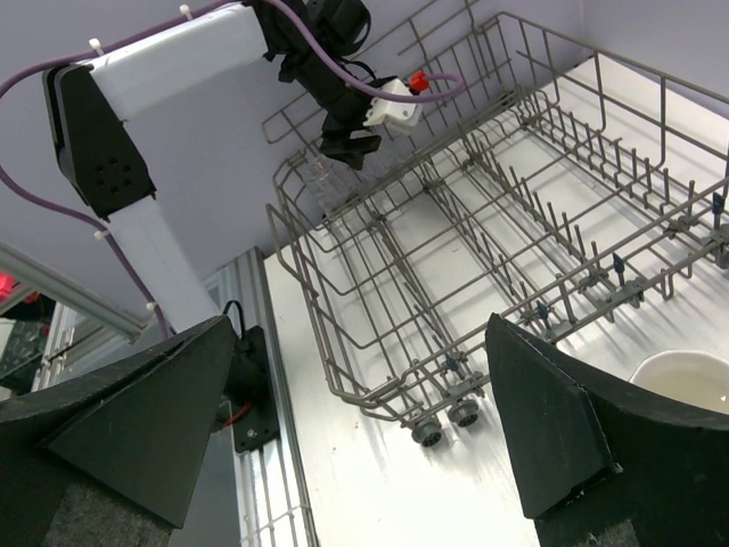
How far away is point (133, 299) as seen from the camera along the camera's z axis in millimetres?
860

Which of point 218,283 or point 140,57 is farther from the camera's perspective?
point 218,283

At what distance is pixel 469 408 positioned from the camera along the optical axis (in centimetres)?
49.2

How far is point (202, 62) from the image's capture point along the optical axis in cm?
45.0

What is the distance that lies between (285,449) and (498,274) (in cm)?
36.6

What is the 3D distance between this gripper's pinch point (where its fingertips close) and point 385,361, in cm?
46.5

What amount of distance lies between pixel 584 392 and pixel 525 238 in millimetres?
555

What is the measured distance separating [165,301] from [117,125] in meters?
0.198

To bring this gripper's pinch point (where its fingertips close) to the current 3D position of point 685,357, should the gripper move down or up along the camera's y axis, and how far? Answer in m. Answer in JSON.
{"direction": "down", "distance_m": 0.050}

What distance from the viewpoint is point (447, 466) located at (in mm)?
493

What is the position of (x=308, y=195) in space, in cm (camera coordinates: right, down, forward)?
(-11.8, -13.7, 81.1)

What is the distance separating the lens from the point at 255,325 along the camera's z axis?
2.455 ft

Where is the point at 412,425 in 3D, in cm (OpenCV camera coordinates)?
(4.3, 16.6, 48.0)

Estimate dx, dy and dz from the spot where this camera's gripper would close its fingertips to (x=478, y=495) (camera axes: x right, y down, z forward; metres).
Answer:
(0.116, 0.215, 0.314)

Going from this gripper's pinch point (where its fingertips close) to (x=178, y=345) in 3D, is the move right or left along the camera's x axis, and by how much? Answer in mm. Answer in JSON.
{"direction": "left", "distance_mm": 44}

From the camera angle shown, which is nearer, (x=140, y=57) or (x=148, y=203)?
(x=140, y=57)

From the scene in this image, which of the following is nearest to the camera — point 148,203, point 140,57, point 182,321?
point 140,57

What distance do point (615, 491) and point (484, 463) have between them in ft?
1.478

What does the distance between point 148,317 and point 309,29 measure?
0.656m

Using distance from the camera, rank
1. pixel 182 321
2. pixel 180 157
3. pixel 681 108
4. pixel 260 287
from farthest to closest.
pixel 260 287 > pixel 180 157 > pixel 681 108 > pixel 182 321

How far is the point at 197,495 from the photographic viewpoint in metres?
0.615

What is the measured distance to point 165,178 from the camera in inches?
28.66

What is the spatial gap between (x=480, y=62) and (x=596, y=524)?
793 millimetres

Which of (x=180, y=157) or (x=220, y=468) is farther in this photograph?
(x=180, y=157)

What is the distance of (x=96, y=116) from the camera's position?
41.1 centimetres

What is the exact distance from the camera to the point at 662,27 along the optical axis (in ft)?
1.969

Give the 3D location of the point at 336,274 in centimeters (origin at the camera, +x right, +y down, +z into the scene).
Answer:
(-6.0, 0.5, 73.7)
